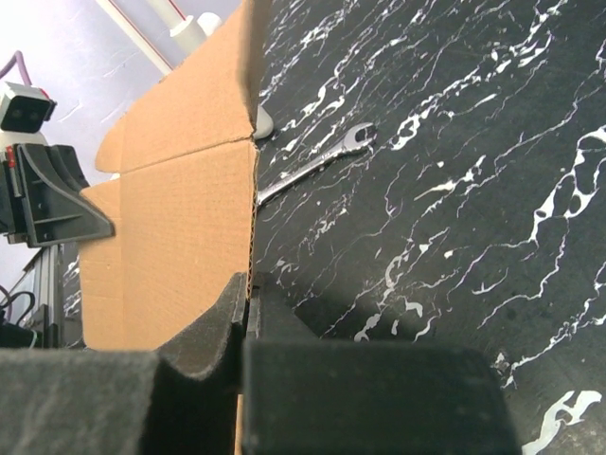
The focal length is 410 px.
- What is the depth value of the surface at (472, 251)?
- 30.7 cm
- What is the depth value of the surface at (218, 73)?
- 19.2 cm
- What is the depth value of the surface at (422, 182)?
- 36.8 cm
